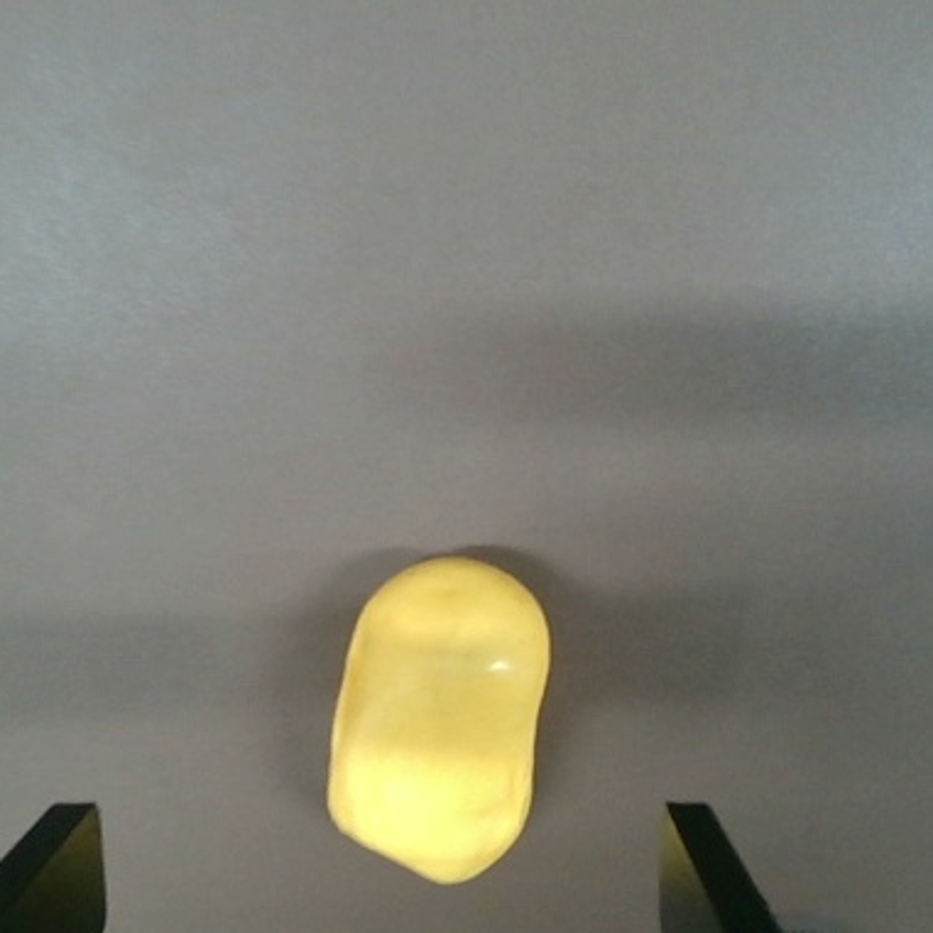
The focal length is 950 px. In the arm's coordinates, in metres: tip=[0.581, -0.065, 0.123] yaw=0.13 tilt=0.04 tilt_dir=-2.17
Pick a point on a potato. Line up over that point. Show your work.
Potato: at (437, 713)
Where the gripper would land: (412, 713)
Gap right in the picture ≈ 0.006 m
Gap up in the picture ≈ 0.000 m
Picture right, in the arm's axes = (cos(yaw), sin(yaw)) = (cos(0.13), sin(0.13)) = (0.992, 0.130)
Picture up, in the arm's axes = (-sin(yaw), cos(yaw)) = (-0.130, 0.992)
Move = gap right × picture right + gap up × picture up = 0.006 × (0.992, 0.130) + 0.000 × (-0.130, 0.992) = (0.006, 0.001) m
Goal = tip + move = (0.581, -0.065) + (0.006, 0.001) = (0.587, -0.064) m
Distance to move = √(0.006² + 0.001²) = 0.006 m
Lined up before moving (within 0.02 m)? 0.006 < 0.02, so yes
